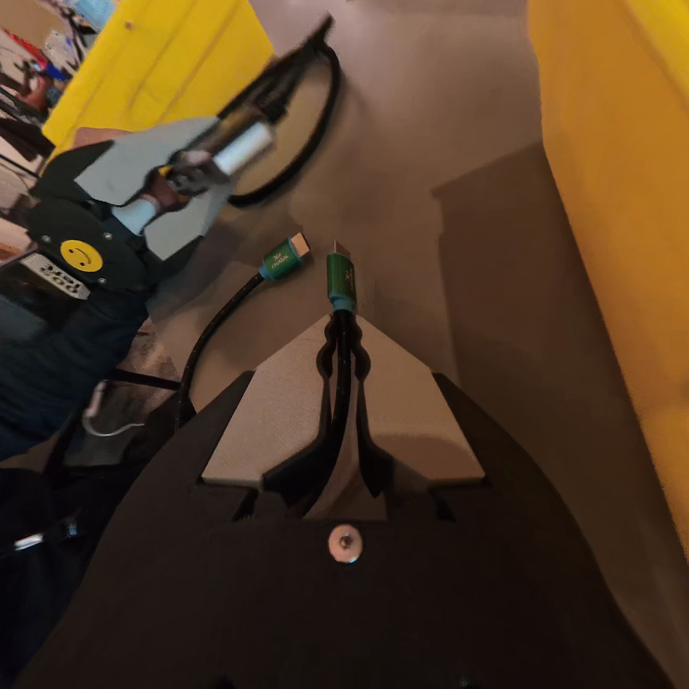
Estimate the camera's range to the point at x=606, y=28. Its depth is about 54 mm.
Kindly provide the distance between the point at x=16, y=192 and the point at x=606, y=28. The distance is about 7573 mm.
Tell me how far into the scene the point at x=46, y=289 sits, measured from the camera. It's about 187 mm away.
What is the distance between the camera and the point at x=16, y=192? Roughly 4743 mm.
Can you tell how far the point at x=371, y=26 is from the camera? Maybe 255 mm.
does the camera sit more than 56 mm from the point at x=556, y=209 Yes
